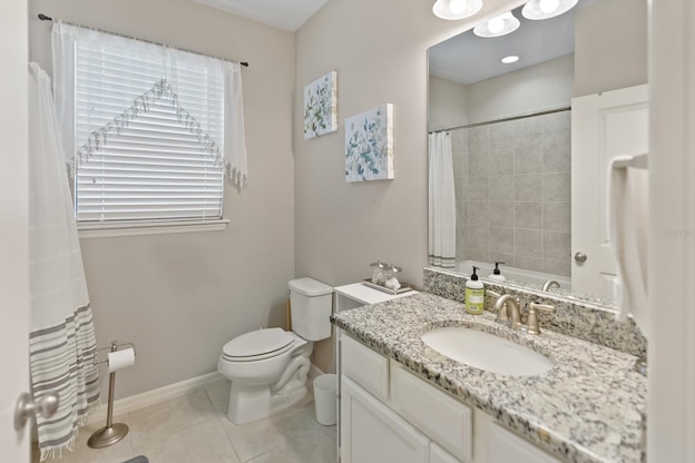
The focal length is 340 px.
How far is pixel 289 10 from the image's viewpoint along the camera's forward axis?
239 cm

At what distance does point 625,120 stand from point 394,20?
4.04 ft

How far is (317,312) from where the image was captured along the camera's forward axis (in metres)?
2.19

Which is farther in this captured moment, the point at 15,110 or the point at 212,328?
the point at 212,328

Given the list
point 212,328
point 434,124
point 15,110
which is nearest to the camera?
point 15,110

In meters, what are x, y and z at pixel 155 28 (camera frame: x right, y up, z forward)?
(-1.23, 1.30, 2.16)

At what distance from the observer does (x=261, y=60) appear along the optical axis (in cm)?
255

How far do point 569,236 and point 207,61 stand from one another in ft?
7.82

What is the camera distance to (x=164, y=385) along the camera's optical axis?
227 cm

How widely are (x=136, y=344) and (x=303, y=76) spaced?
2.22m

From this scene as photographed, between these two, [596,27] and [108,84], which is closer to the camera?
[596,27]

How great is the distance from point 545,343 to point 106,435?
7.49ft

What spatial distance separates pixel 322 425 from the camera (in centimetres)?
201

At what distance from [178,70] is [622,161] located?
2496 mm

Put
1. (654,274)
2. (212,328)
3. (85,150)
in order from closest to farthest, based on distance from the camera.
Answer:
(654,274) → (85,150) → (212,328)

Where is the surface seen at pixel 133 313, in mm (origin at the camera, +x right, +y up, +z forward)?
(-1368, -523, 2144)

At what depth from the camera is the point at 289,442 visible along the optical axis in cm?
187

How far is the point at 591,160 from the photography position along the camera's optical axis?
44.4 inches

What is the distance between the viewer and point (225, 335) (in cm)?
248

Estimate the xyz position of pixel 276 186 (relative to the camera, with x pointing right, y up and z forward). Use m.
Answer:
(-0.56, 0.36, 2.67)

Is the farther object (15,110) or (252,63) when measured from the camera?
(252,63)

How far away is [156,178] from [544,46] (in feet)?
7.26

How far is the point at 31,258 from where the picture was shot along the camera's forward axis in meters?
1.44
